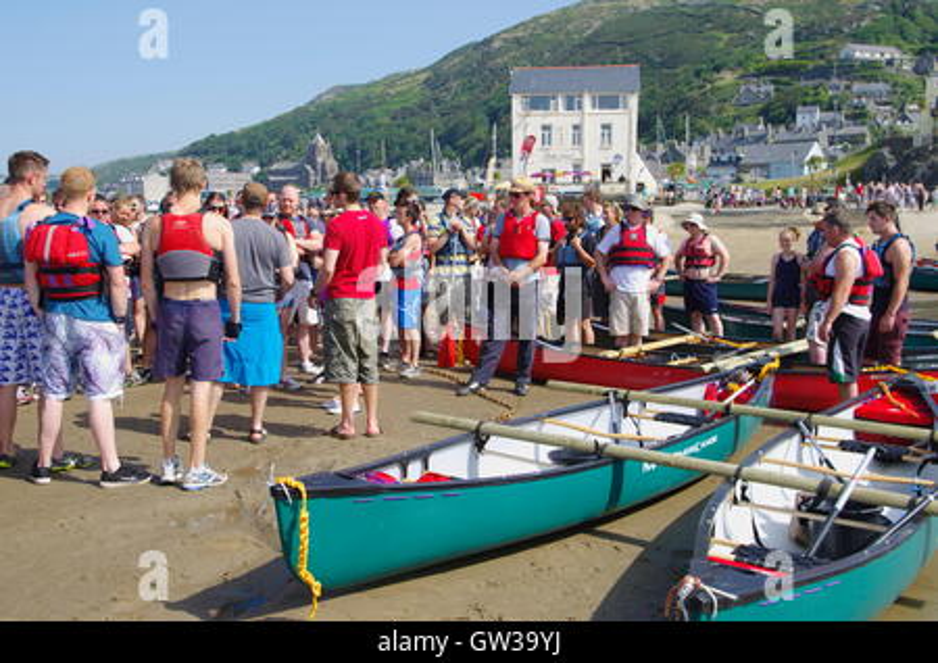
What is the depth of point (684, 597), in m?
3.519
